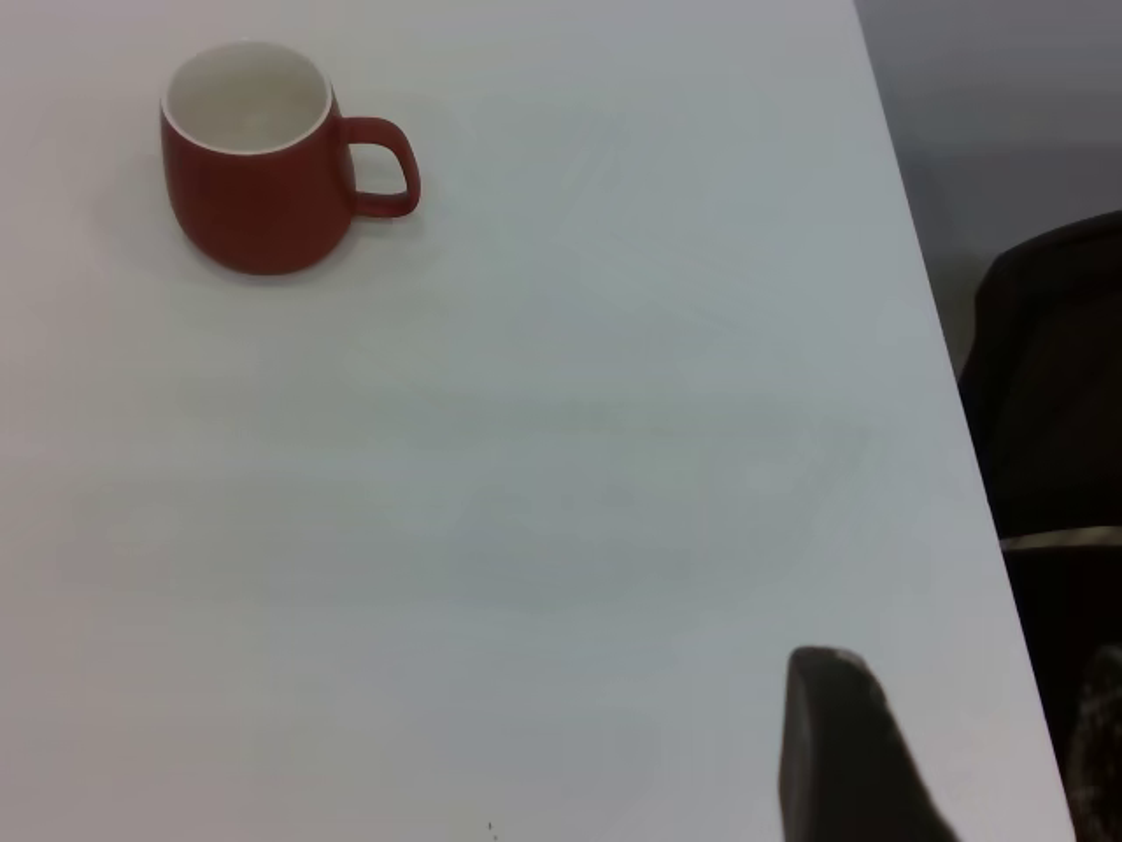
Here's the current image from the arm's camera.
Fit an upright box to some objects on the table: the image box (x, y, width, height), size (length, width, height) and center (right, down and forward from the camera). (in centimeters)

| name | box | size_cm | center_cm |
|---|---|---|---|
| red mug | [161, 42, 260, 232] | [11.6, 9.2, 9.3] | [-14.2, -12.9, 55.2] |

